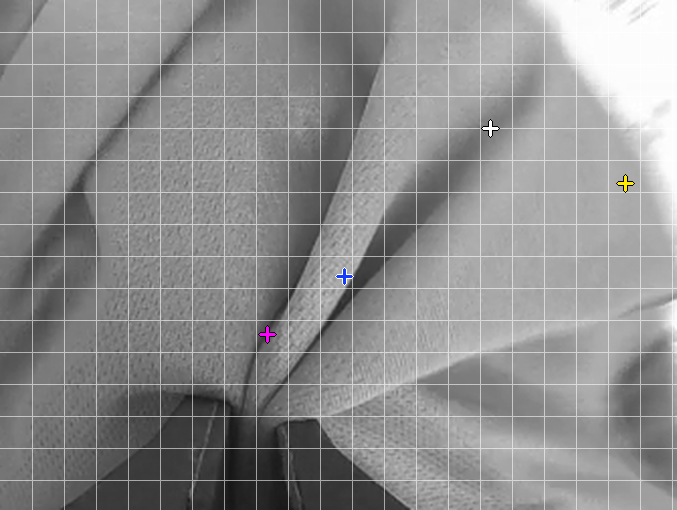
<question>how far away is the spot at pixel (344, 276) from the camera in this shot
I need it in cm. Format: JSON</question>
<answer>{"estimate_cm": 13.1}</answer>
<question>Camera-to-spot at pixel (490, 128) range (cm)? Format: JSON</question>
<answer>{"estimate_cm": 15.0}</answer>
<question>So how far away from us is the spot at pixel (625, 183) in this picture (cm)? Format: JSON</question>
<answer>{"estimate_cm": 16.4}</answer>
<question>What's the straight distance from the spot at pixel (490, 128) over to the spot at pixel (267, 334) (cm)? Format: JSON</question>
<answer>{"estimate_cm": 5.7}</answer>
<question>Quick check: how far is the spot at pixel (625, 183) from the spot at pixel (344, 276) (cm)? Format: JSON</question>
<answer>{"estimate_cm": 6.7}</answer>
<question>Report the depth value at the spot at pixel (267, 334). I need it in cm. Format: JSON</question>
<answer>{"estimate_cm": 13.0}</answer>
